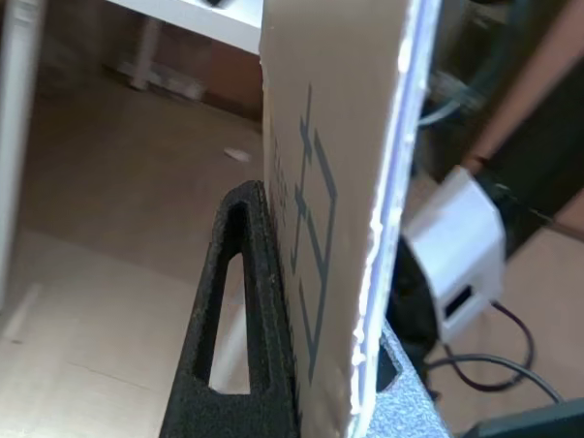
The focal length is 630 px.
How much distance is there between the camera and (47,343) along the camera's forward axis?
3.740ft

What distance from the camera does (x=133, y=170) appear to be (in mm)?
1623

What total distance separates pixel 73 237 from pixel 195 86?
2.379 feet

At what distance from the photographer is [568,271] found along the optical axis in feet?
6.527

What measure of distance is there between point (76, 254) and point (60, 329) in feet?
0.700

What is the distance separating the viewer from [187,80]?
189.6 centimetres

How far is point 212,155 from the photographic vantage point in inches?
71.08

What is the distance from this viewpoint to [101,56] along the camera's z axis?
1850mm

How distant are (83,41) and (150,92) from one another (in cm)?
30.6

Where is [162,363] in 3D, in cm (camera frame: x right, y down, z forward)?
(-26.0, 28.3, 120.7)

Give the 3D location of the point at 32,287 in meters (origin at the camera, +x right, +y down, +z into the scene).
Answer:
(-0.532, 0.139, 1.221)

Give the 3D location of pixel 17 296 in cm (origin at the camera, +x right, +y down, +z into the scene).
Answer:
(-54.9, 15.3, 119.0)

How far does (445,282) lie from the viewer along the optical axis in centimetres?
52.2

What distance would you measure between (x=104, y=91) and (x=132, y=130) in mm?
197

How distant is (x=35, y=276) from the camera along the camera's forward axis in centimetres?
124.4

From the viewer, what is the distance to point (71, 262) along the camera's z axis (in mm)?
1309
